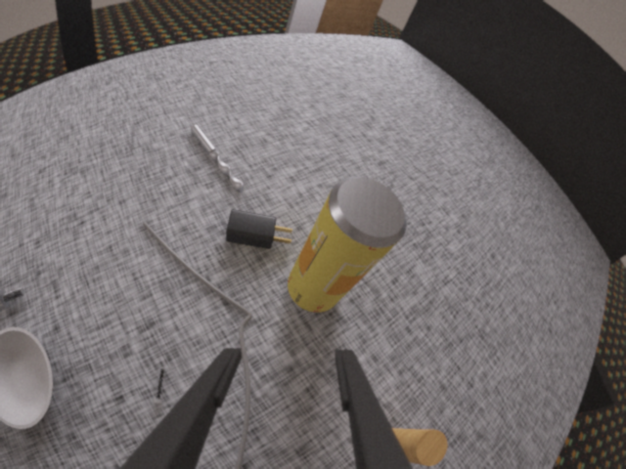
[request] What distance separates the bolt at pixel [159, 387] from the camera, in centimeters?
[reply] 19.7 centimeters.
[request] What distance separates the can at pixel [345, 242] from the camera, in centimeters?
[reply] 17.3 centimeters.
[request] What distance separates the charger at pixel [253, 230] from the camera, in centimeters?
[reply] 27.8 centimeters.
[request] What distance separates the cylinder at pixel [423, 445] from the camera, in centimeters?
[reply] 16.5 centimeters.
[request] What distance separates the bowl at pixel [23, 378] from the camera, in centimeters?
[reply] 15.3 centimeters.
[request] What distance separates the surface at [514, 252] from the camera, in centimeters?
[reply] 40.7 centimeters.
